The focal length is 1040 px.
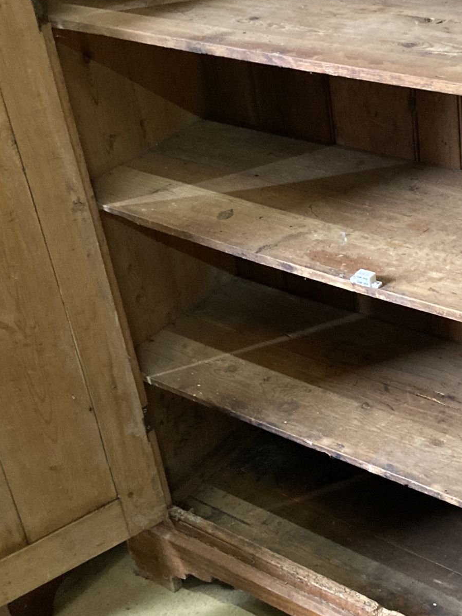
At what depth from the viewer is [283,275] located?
216 centimetres

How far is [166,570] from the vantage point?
217cm

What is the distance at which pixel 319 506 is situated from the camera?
208 cm

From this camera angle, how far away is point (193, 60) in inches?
79.5

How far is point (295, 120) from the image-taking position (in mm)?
1937

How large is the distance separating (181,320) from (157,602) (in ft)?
1.94

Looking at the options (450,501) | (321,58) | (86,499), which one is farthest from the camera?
(86,499)

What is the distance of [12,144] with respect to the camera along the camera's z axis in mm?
1660

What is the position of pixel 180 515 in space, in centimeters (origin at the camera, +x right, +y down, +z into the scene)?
(-10, 41, 207)

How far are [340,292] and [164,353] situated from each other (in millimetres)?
373

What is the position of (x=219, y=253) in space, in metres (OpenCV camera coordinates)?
(-0.02, -0.11, 2.16)

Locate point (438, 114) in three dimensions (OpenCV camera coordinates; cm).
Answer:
(34, -32, 170)

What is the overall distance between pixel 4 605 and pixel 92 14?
3.57ft

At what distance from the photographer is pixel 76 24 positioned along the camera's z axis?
1626mm

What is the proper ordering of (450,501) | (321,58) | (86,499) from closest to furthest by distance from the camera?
1. (321,58)
2. (450,501)
3. (86,499)

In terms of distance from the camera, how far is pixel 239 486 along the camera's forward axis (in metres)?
2.17

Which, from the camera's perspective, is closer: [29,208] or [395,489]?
[29,208]

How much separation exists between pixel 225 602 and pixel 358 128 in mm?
1001

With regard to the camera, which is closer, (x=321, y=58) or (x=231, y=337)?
(x=321, y=58)

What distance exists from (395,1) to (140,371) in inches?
33.3

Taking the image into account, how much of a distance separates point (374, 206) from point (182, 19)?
409 millimetres

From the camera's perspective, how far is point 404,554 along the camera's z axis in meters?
1.91

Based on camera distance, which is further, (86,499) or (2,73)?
(86,499)
